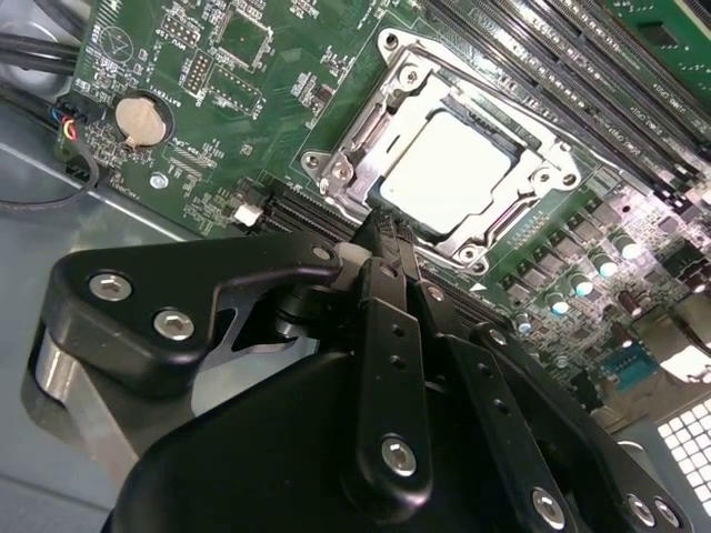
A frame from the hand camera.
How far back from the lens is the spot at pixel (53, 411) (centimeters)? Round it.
8 cm
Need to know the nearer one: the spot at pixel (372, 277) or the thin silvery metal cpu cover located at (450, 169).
the spot at pixel (372, 277)
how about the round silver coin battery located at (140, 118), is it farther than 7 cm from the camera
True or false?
true
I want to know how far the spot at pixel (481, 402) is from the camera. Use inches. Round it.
3 in
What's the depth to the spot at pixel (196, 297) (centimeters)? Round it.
8 cm
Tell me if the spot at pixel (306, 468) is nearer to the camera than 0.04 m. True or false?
false
